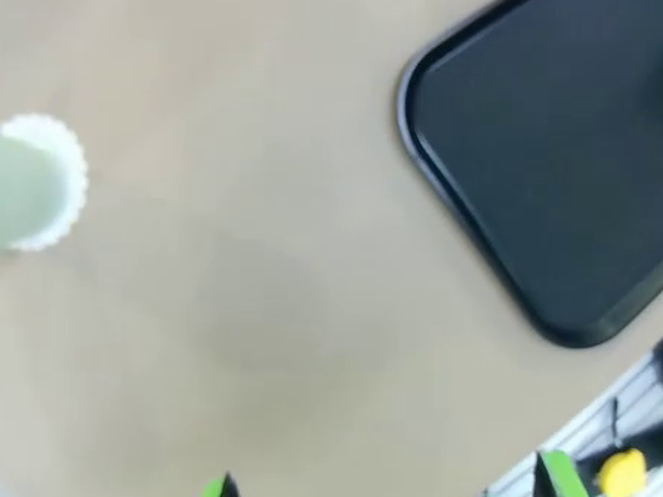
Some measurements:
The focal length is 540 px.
The z-distance from the camera to the spot at (364, 286) is 15.0 inches.
The spot at (290, 340) and the spot at (67, 290) are 6.7 inches apart.
Looking through the camera, the spot at (8, 181) is about 10.0 inches away.
Looking through the camera, the spot at (255, 127) is about 14.4 inches away.
From where the picture was taken, the spot at (42, 318) is about 14.4 inches away.
